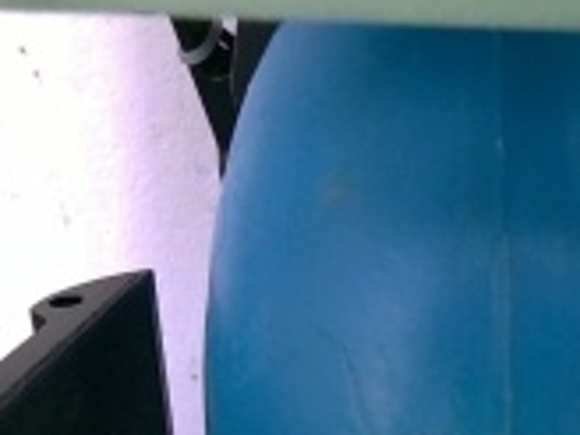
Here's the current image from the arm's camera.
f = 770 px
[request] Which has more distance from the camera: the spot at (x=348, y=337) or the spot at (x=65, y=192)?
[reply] The spot at (x=65, y=192).
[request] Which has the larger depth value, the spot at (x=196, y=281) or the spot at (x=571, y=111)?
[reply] The spot at (x=196, y=281) is more distant.
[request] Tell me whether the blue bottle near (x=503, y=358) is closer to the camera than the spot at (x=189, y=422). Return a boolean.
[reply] True
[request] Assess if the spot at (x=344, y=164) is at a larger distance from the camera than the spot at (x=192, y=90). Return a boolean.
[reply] False
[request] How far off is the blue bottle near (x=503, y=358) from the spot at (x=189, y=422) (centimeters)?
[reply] My estimate is 25.3 centimetres.
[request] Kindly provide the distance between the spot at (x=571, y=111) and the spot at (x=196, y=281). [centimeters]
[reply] About 23.4 centimetres.
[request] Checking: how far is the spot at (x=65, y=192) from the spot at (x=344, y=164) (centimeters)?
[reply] Straight line: 22.8 centimetres.
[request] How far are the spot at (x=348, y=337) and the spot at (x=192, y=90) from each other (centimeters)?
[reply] roughly 20.8 centimetres
